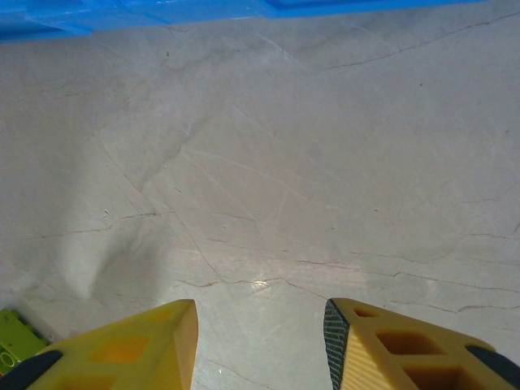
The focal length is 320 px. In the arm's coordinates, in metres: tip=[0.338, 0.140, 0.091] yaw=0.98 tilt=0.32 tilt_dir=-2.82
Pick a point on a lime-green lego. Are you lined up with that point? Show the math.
Lime-green lego: pixel (20, 344)
Going straight down, the gripper lands at: (298, 224)
Gap right in the image ~ -0.209 m
Gap up in the image ~ -0.111 m
Image right, in the arm's axes = (cos(yaw), sin(yaw)) = (cos(0.98), sin(0.98)) = (0.557, 0.830)
Image up, in the arm's axes = (-sin(yaw), cos(yaw)) = (-0.830, 0.557)
Move = gap right * image right + gap up * image up = -0.209 * (0.557, 0.830) + (-0.111) * (-0.830, 0.557) = (-0.024, -0.235) m
Target = tip + move = (0.338, 0.140) + (-0.024, -0.235) = (0.314, -0.095) m
Length of the move = sqrt((-0.024)**2 + (-0.235)**2) = 0.236 m
Lined up (within 0.02 m)? 0.236 >= 0.02, so no
